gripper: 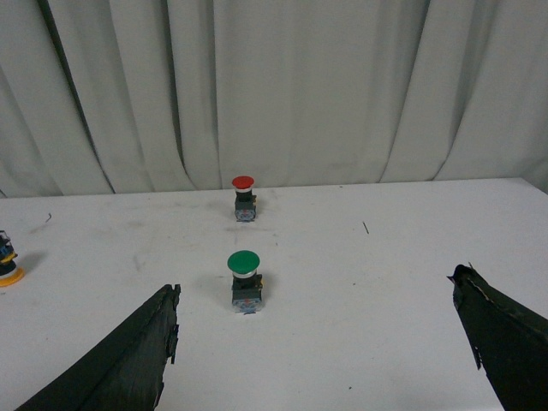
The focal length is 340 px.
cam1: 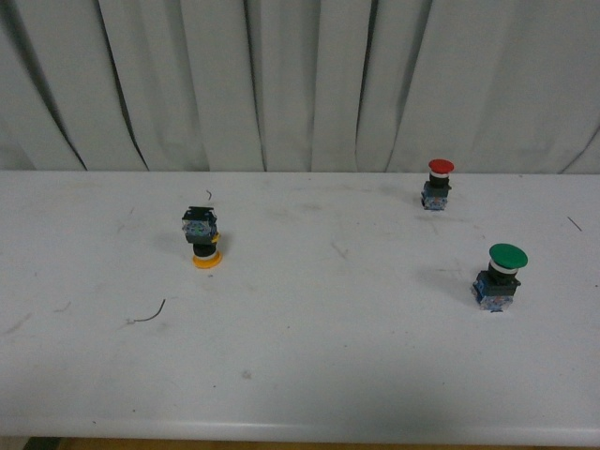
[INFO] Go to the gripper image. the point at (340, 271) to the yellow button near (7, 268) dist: 0.47 m
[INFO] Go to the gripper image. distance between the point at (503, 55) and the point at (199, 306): 0.62 m
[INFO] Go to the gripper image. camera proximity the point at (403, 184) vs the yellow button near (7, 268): the yellow button near (7, 268)
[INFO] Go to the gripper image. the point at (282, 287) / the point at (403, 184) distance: 0.39 m
